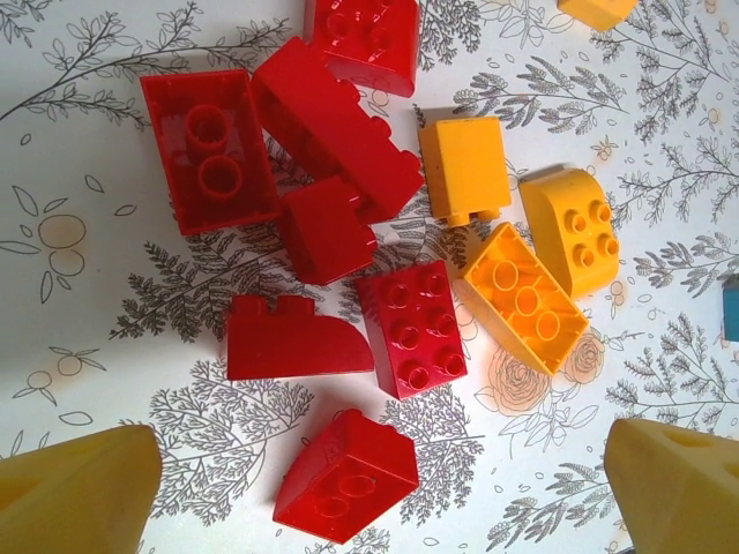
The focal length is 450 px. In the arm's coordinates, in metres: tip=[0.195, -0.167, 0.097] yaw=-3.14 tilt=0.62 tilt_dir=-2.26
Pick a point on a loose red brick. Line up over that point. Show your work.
Loose red brick: pixel (344, 476)
Where the gripper would land: (289, 371)
Gap right in the image ≈ 0.012 m
Gap up in the image ≈ -0.032 m
Image right, in the arm's axes = (cos(yaw), sin(yaw)) = (cos(-3.14), sin(-3.14)) = (-1.000, -0.002)
Image up, in the arm's axes = (-sin(yaw), cos(yaw)) = (0.002, -1.000)
Move = gap right × image right + gap up × image up = 0.012 × (-1.000, -0.002) + (-0.032) × (0.002, -1.000) = (-0.012, 0.032) m
Target = tip + move = (0.195, -0.167) + (-0.012, 0.032) = (0.183, -0.135) m
Distance to move = √((-0.012)² + 0.032²) = 0.034 m
Lined up to begin with (within 0.02 m)? 0.034 ≥ 0.02, so no
